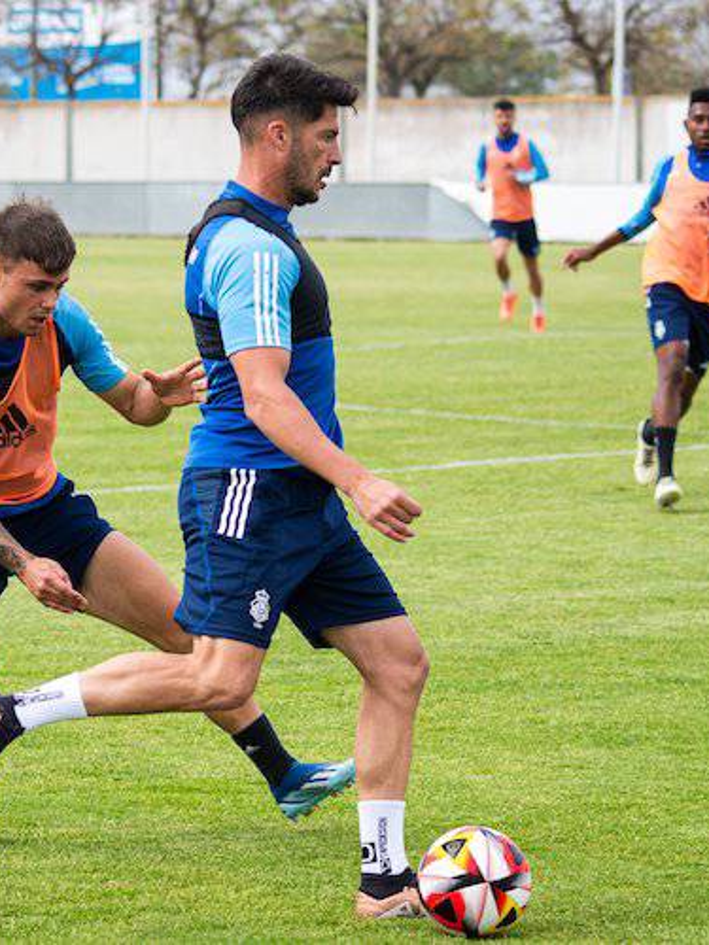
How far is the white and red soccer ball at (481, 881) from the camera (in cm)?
524.6
